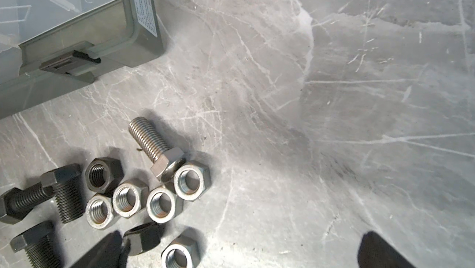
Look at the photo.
For the black hex nut at column 103, row 176 to get to the silver nut at column 179, row 256, it must be dragged across the image to the right.
Sliding the silver nut at column 179, row 256 over to the black hex nut at column 103, row 176 would move it in the image in this vertical direction: up.
